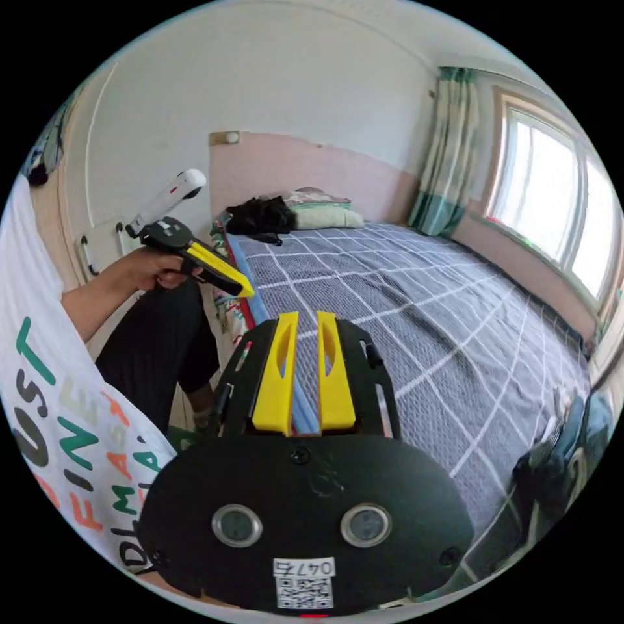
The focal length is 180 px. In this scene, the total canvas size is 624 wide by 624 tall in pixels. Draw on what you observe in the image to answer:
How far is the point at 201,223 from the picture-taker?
974mm

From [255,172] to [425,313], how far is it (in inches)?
48.54

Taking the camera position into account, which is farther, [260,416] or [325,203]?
[325,203]

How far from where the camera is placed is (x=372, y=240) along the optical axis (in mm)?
936

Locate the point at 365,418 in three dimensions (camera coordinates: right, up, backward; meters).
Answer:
(0.019, -0.038, -0.059)

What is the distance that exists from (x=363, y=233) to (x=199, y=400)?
1174mm

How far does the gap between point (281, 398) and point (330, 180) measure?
5.004ft

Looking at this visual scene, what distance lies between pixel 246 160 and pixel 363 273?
1038mm

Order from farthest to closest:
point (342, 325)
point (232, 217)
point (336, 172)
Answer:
point (336, 172)
point (232, 217)
point (342, 325)

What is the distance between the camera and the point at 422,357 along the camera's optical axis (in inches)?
14.14

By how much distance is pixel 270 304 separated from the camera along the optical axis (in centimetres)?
41.1

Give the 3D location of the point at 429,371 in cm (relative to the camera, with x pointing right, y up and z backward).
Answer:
(24.5, -11.8, -33.3)

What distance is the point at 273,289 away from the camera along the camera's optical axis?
45.4cm

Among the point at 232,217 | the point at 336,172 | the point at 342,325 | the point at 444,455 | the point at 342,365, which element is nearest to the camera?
the point at 342,365

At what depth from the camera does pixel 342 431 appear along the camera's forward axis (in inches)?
2.31

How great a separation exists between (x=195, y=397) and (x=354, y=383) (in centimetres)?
60.0

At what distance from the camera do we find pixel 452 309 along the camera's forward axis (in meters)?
0.53

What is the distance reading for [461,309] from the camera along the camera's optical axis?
0.54 m

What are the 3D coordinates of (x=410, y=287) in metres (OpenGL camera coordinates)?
(0.334, 0.098, -0.578)

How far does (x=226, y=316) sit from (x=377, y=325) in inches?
13.86

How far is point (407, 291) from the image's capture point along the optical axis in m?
0.56

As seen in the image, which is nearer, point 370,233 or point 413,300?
point 413,300

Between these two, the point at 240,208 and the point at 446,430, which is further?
the point at 240,208
